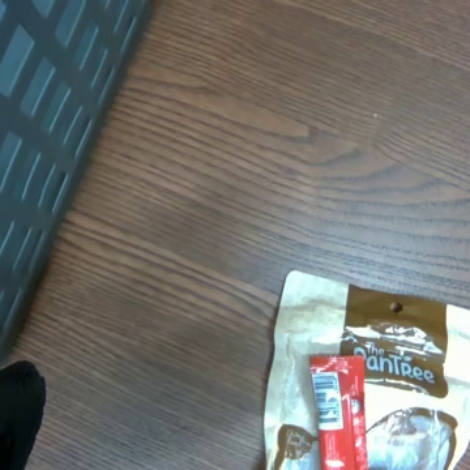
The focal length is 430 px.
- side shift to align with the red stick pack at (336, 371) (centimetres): right by 5
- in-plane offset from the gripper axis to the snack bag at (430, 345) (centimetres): right by 11 / down by 11
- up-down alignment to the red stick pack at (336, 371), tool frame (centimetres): down by 12
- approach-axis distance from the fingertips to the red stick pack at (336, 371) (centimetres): 13
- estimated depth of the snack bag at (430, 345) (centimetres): 28
